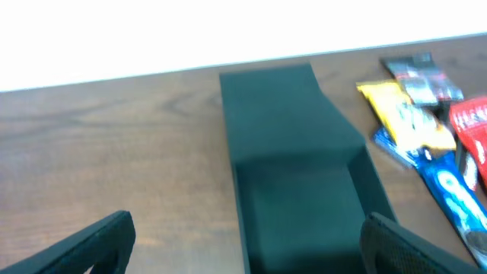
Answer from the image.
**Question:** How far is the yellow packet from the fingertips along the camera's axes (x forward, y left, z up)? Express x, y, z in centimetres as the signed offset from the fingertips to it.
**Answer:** (31.6, -28.8, 4.5)

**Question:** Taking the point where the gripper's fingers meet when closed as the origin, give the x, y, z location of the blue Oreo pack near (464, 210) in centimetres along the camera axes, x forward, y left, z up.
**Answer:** (25.6, -31.5, -7.1)

